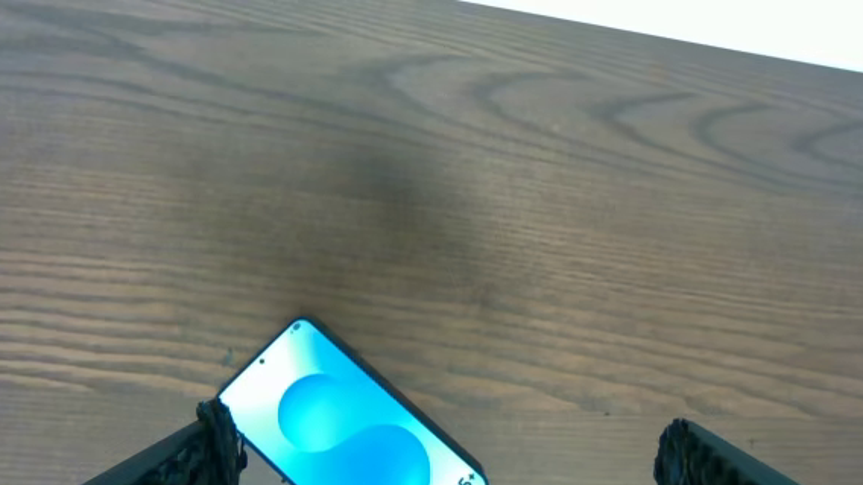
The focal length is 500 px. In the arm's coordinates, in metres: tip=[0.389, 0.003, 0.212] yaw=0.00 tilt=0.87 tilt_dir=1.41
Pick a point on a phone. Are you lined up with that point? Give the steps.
Phone: at (389, 478)
Going straight down, the gripper lands at: (377, 468)
Gap right in the picture ≈ 0.007 m
Gap up in the picture ≈ -0.005 m
Picture right, in the arm's axes = (cos(yaw), sin(yaw)) = (cos(0.00), sin(0.00)) = (1.000, 0.000)
Picture up, in the arm's axes = (-sin(yaw), cos(yaw)) = (0.000, 1.000)
Move = gap right * picture right + gap up * picture up = 0.007 * (1.000, 0.000) + (-0.005) * (0.000, 1.000) = (0.007, -0.005) m
Target = tip + move = (0.389, 0.003) + (0.007, -0.005) = (0.396, -0.002) m
Distance to move = sqrt(0.007^2 + (-0.005)^2) = 0.009 m
Lined up (within 0.02 m)? 0.009 < 0.02, so yes
